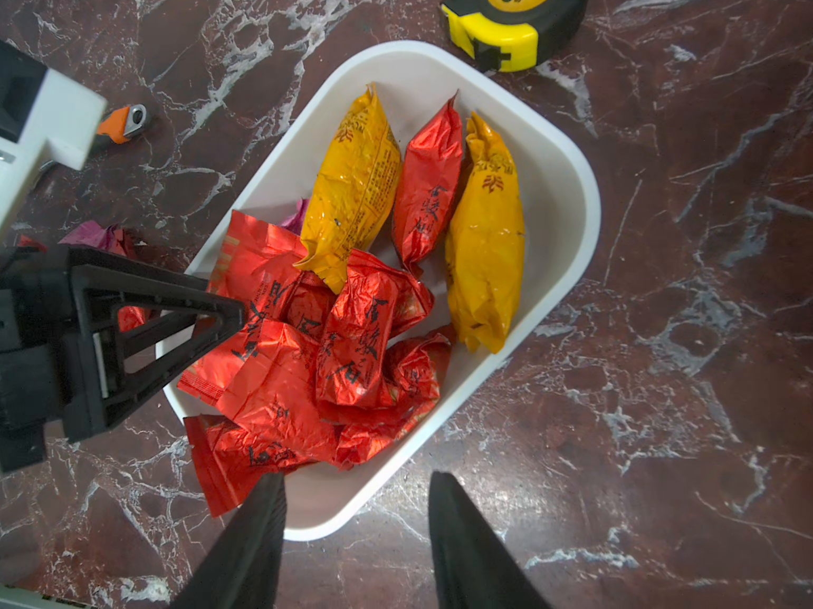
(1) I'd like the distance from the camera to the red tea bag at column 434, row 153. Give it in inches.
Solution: 7.7
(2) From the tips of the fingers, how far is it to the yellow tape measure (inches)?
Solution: 9.4
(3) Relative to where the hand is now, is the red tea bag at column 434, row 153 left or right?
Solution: right
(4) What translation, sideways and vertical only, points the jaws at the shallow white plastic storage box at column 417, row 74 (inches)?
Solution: 1.3 right, 3.9 up
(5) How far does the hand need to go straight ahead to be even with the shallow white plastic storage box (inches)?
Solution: 6.3
